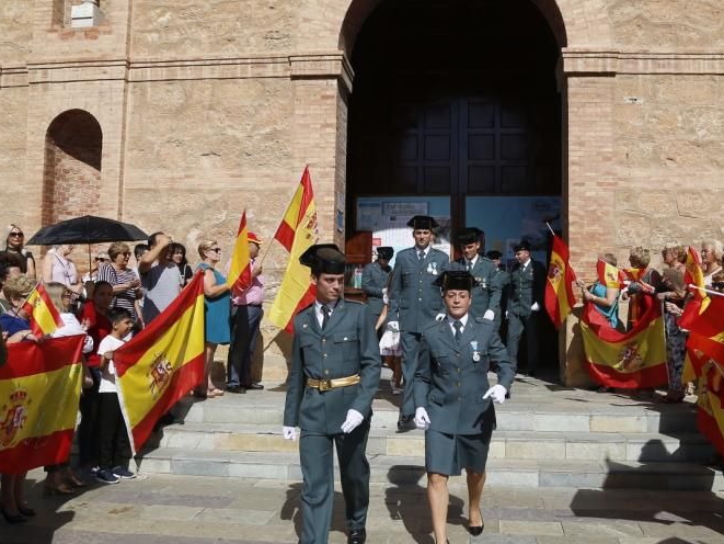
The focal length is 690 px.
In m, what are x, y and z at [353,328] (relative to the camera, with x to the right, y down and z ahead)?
(-0.06, 0.41, 5.00)

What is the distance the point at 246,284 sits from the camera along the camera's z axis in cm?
877

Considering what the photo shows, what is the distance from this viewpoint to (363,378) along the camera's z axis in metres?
5.04

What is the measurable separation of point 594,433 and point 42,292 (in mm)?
5665

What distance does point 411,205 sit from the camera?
13750mm

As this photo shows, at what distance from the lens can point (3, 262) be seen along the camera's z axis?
22.2ft

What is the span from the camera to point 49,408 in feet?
19.6

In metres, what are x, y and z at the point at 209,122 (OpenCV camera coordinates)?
(-2.40, -2.38, 11.24)

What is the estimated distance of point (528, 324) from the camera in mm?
10119

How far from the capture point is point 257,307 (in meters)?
9.42

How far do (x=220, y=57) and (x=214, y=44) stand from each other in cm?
28

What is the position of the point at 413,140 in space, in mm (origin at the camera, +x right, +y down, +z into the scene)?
(1061, -2661, 14000)

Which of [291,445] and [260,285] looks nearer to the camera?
[291,445]

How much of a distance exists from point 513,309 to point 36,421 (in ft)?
20.5

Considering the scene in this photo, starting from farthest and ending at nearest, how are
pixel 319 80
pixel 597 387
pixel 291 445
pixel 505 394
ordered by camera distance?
1. pixel 319 80
2. pixel 597 387
3. pixel 291 445
4. pixel 505 394

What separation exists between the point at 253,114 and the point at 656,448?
25.2 ft

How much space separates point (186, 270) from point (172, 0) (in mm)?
4708

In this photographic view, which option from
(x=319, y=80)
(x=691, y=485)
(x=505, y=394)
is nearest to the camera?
(x=505, y=394)

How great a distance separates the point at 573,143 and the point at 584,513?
6.03 meters

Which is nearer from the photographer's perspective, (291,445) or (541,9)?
(291,445)

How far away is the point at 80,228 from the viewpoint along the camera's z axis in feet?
28.2

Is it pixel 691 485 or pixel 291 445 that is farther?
pixel 291 445

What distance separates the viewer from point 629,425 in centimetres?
730
